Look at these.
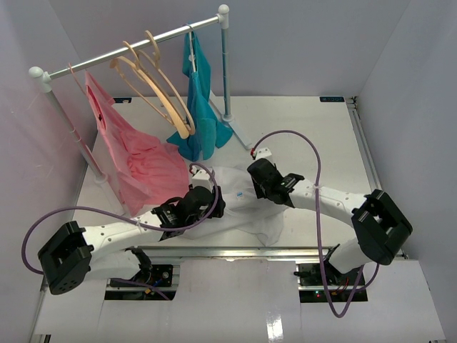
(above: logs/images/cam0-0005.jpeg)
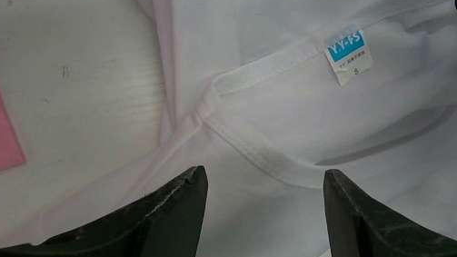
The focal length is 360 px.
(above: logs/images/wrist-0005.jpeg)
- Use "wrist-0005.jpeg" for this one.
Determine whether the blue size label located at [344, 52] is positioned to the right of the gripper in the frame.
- Yep
